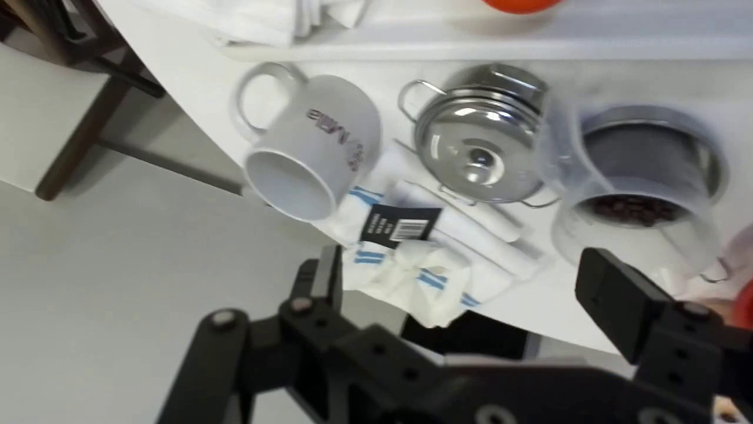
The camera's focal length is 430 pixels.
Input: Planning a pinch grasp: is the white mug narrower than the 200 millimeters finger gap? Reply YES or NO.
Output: YES
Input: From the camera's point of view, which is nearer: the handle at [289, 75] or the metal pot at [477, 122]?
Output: the metal pot
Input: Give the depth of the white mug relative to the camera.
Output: about 309 millimeters
